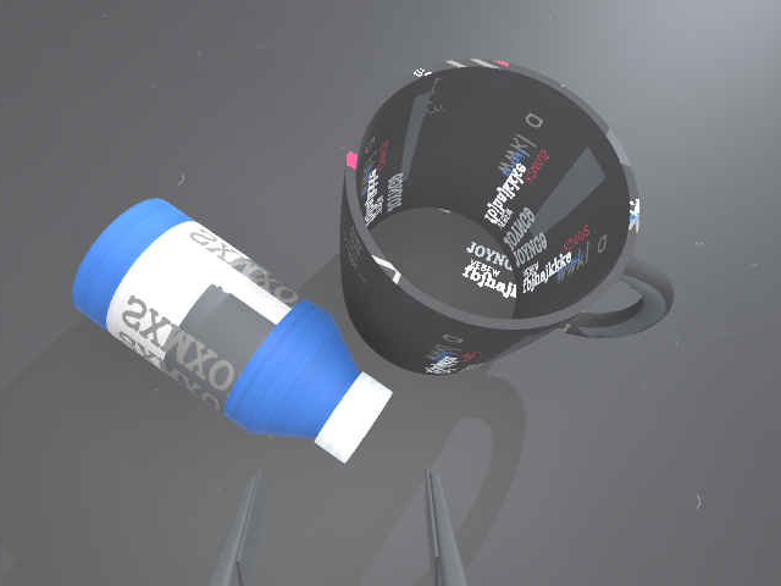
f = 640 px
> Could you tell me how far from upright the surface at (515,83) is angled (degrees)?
1 degree
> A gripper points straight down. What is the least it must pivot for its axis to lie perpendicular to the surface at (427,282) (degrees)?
0 degrees
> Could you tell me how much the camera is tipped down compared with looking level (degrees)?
69 degrees
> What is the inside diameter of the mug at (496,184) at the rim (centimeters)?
8.4 cm
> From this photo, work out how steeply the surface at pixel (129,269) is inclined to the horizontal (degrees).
16 degrees
